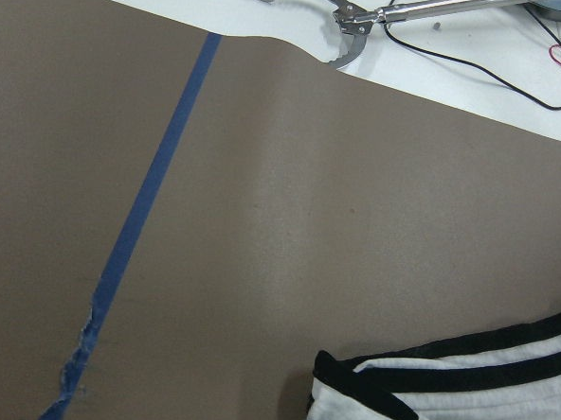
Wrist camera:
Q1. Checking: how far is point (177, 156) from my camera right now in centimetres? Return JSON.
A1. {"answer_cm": 26.9}

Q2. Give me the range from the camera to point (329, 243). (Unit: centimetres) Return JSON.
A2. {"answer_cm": 26.2}

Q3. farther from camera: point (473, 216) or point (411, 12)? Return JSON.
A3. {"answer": "point (411, 12)"}

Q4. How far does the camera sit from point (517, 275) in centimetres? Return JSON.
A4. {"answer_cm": 27.7}

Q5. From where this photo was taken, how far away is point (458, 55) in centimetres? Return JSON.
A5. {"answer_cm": 53.8}

